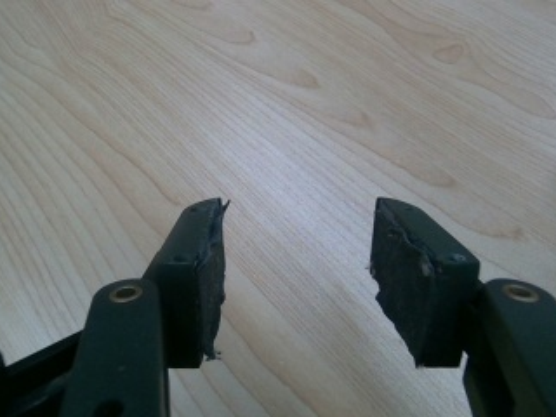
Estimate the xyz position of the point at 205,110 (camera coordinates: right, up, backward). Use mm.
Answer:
(-39, 53, -201)

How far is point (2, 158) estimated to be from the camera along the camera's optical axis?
0.209 metres

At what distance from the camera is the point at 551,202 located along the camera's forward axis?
16.0cm

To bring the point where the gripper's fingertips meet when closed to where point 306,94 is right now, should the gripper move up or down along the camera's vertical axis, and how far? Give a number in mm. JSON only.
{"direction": "up", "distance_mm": 66}

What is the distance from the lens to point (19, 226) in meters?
0.191

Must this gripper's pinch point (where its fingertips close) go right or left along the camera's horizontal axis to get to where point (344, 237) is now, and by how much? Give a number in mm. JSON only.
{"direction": "right", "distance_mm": 23}

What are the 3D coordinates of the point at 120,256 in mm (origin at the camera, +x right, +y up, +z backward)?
(-75, -23, -177)

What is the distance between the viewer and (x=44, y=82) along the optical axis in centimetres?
22.6

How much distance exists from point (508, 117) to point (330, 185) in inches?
3.47

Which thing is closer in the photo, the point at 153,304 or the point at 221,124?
the point at 153,304

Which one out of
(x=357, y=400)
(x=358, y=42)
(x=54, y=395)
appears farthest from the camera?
(x=358, y=42)

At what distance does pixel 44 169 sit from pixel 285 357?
162 mm

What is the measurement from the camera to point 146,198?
0.612ft

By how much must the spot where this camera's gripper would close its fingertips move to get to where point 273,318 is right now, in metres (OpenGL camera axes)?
(-0.008, -0.040, -0.045)

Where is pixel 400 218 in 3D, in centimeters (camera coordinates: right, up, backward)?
(2.8, -0.2, -8.8)

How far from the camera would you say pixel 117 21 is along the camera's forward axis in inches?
9.29

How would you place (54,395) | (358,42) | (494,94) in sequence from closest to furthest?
(54,395), (494,94), (358,42)

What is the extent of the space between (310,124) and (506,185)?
0.303 feet

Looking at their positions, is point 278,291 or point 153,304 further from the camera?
point 278,291

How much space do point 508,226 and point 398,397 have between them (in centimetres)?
8.3

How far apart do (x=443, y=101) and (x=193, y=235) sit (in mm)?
155

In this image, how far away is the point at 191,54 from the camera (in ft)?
0.713

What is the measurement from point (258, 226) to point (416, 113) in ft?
0.308

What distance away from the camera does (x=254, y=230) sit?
17.3 cm

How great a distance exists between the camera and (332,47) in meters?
0.205

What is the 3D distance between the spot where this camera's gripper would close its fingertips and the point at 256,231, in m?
0.062
